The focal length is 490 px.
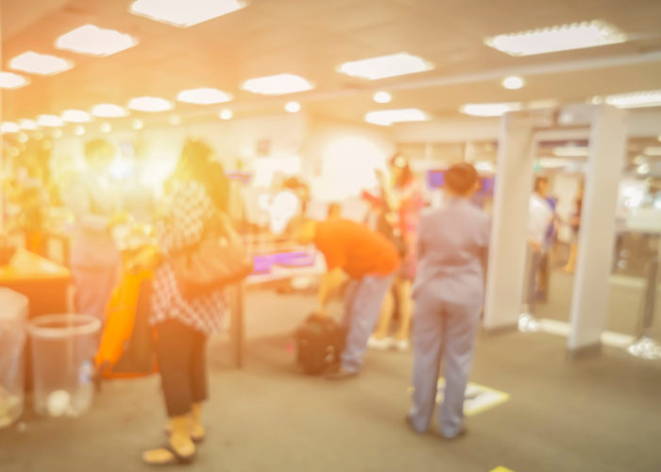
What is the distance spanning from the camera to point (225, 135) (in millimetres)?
10773

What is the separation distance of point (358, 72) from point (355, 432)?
4.69 metres

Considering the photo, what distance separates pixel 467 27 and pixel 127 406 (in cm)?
410

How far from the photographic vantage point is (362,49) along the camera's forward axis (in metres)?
5.17

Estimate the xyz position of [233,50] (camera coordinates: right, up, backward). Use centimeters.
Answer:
(-106, 204, -536)

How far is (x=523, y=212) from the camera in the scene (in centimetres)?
509

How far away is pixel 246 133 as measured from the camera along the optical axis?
10227 millimetres

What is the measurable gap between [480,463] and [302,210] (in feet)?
10.6

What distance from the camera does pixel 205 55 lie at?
559cm

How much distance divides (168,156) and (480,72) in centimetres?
868

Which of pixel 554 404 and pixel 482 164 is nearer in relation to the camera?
pixel 554 404

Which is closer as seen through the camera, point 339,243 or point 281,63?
point 339,243

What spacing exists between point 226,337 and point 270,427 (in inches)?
70.0

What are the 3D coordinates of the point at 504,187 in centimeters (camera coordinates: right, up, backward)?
(174, 49, -486)

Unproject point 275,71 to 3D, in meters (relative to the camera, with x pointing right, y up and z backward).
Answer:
(-0.71, 2.13, -6.30)

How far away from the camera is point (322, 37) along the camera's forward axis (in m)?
4.80

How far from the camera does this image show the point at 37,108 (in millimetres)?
10734

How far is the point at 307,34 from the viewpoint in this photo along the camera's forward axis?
473 centimetres

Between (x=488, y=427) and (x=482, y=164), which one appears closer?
(x=488, y=427)

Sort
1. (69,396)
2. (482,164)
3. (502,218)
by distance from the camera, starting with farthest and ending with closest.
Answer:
(482,164) → (502,218) → (69,396)

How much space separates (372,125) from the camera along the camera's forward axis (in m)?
10.4

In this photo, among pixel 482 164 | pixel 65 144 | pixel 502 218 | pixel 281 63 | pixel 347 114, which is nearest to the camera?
pixel 502 218

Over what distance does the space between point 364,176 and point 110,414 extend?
27.0 ft
